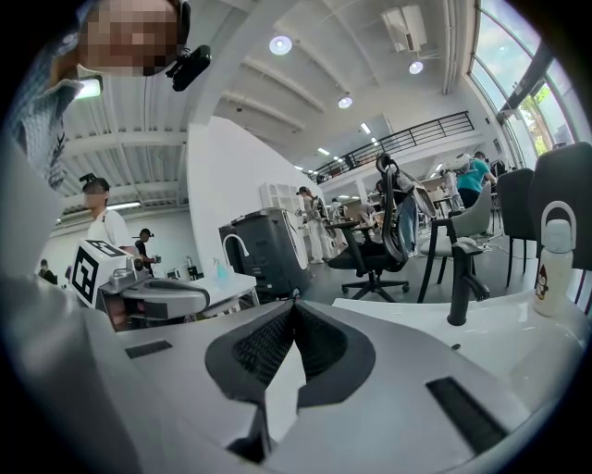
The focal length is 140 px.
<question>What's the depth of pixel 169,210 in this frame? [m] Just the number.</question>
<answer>3.14</answer>
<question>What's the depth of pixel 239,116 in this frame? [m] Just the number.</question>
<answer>4.14</answer>
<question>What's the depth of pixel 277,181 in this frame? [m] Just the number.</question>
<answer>3.15</answer>
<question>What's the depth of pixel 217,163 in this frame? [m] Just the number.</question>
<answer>2.10</answer>
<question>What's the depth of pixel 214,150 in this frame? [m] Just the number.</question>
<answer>2.09</answer>
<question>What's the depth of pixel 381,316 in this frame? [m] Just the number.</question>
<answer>0.30</answer>
